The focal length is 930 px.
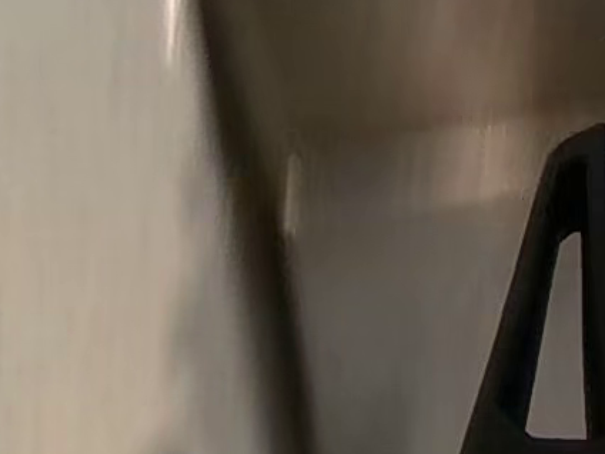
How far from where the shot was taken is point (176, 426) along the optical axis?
27.6cm

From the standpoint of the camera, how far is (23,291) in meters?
0.293

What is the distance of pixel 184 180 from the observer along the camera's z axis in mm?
307

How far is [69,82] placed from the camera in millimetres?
322

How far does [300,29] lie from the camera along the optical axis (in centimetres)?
37.7

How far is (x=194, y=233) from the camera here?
0.300m

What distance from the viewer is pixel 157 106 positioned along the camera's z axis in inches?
12.53
